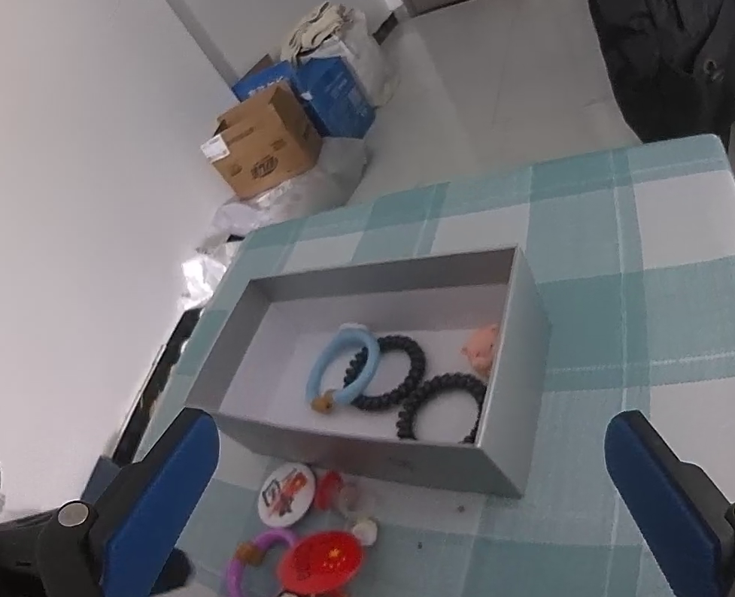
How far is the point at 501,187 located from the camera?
328 millimetres

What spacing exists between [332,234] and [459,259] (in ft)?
0.66

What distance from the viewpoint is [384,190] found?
120.2cm

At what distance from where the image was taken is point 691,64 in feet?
1.03

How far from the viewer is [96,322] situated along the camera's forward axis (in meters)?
0.99

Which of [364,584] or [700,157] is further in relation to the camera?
[700,157]

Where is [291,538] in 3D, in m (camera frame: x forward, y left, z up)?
(0.216, 0.042, -0.124)

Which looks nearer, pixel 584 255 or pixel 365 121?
pixel 584 255

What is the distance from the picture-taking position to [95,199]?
991 millimetres

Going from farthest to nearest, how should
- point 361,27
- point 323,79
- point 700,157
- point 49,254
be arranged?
point 361,27 > point 323,79 > point 49,254 > point 700,157

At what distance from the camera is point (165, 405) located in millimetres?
362

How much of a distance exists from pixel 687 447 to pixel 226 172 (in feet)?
4.17

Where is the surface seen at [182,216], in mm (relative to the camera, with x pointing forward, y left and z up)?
(1202, 516, 219)

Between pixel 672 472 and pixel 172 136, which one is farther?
pixel 172 136

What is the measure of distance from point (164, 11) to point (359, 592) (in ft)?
4.82

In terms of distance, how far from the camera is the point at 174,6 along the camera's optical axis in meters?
1.15

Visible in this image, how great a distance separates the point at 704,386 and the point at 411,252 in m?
0.22

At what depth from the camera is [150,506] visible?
2.94 inches

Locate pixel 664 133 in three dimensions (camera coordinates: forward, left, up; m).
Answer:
(0.406, -0.320, 0.179)

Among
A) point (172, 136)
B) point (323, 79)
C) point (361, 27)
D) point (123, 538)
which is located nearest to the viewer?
point (123, 538)

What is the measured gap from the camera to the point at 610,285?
8.94 inches

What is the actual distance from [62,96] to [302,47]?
796mm

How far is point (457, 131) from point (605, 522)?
1.22m
